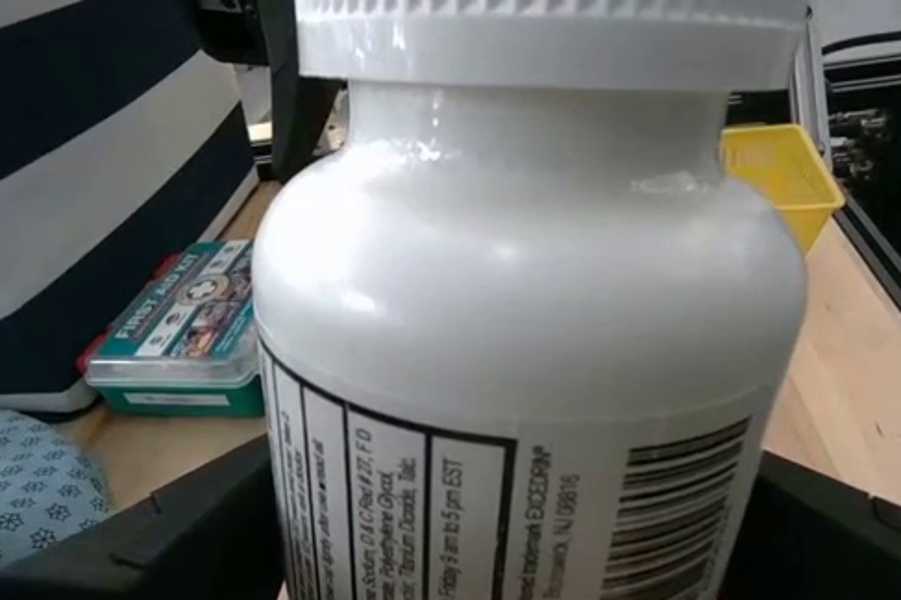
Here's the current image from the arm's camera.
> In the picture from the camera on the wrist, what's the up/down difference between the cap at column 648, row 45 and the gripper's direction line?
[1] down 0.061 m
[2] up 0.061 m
2
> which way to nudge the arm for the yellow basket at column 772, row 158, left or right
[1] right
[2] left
1
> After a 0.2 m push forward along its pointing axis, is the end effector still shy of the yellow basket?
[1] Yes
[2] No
1
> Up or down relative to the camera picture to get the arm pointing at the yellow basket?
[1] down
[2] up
2
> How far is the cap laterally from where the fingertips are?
right 0.007 m
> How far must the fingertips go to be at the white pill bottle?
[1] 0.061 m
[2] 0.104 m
1
